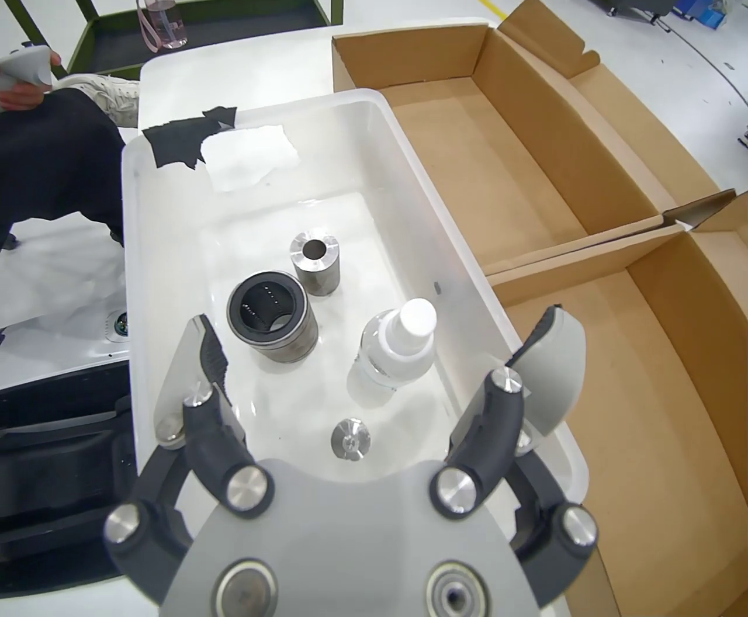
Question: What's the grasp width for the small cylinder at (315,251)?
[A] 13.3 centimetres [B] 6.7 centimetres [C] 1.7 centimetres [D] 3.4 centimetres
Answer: [D] 3.4 centimetres

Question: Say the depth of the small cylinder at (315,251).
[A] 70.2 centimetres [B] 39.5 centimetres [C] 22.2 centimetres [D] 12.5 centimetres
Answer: [C] 22.2 centimetres

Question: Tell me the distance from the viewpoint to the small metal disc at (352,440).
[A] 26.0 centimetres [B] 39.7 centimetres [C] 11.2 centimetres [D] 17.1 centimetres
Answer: [D] 17.1 centimetres

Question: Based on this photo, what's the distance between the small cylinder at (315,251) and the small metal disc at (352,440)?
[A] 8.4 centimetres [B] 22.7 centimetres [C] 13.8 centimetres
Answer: [C] 13.8 centimetres

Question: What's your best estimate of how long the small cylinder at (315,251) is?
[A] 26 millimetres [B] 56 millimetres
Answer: [B] 56 millimetres

